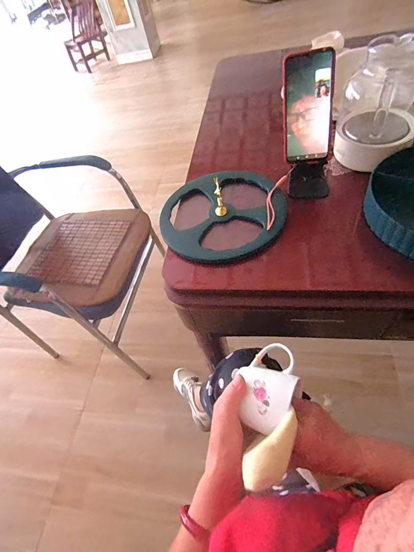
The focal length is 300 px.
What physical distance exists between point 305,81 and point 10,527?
1461mm

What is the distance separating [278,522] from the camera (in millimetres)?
294

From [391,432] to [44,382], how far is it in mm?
1363

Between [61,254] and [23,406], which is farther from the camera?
[23,406]

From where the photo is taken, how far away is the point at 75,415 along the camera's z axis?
1.179 metres

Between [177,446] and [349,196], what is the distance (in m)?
0.986

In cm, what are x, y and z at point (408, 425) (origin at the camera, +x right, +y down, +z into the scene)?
(68.7, 50.9, 102.2)

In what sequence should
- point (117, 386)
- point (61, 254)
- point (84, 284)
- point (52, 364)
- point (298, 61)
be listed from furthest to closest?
point (52, 364), point (117, 386), point (61, 254), point (84, 284), point (298, 61)

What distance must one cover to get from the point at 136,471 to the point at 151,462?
5.8cm

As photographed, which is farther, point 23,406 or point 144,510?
point 23,406

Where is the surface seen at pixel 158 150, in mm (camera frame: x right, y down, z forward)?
(-367, -953, 2266)

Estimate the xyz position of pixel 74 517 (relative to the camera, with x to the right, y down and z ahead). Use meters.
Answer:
(-0.433, 0.785, 0.975)

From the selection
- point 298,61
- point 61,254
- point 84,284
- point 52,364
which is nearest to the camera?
point 298,61

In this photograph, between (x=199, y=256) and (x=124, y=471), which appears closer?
(x=199, y=256)

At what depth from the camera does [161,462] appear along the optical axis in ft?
3.444

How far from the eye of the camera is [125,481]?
40.22 inches

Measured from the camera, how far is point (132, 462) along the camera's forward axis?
105.6 centimetres

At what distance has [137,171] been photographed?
2.211m

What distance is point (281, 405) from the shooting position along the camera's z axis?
35.6 cm

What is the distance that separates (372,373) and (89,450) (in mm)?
1055

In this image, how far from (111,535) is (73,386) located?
0.541 m

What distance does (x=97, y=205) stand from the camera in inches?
54.54

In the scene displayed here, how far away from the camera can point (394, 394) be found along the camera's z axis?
1.034 m
